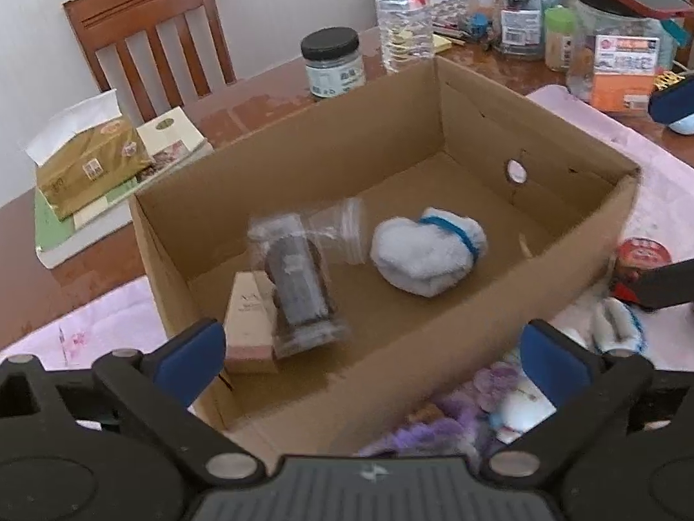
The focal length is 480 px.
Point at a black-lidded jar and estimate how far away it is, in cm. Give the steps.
Position in the image: (332, 64)
Edges: (305, 68), (361, 55)
Apparent size = sqrt((361 - 305)^2 + (68 - 55)^2) = 57 px
Real size ≈ 6.8 cm
Distance = focal length * real size / apparent size = 480 * 6.8 / 57 = 57.3 cm
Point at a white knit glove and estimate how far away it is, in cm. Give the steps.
Position in the image: (427, 251)
Edges: (371, 236), (476, 265)
Apparent size = sqrt((476 - 371)^2 + (265 - 236)^2) = 109 px
Real size ≈ 8.0 cm
Distance = focal length * real size / apparent size = 480 * 8.0 / 109 = 35.2 cm
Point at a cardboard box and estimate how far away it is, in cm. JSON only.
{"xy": [540, 286], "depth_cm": 26.2}
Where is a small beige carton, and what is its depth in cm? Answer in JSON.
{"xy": [250, 325], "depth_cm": 32.8}
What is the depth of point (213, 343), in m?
0.12
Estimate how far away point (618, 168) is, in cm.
28.8
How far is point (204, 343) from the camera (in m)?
0.12
